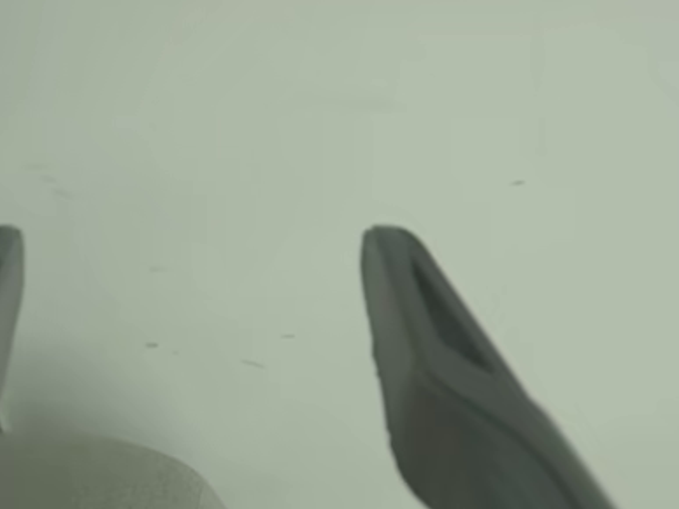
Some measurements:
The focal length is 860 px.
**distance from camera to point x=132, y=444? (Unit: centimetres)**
82.9 centimetres

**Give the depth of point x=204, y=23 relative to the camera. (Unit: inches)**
24.0 inches

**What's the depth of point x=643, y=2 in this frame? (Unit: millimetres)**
626 millimetres

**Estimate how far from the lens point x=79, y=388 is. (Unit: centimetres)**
78.7 centimetres

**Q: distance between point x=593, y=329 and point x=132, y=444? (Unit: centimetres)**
44.0 centimetres

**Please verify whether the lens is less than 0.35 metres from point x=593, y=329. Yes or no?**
No

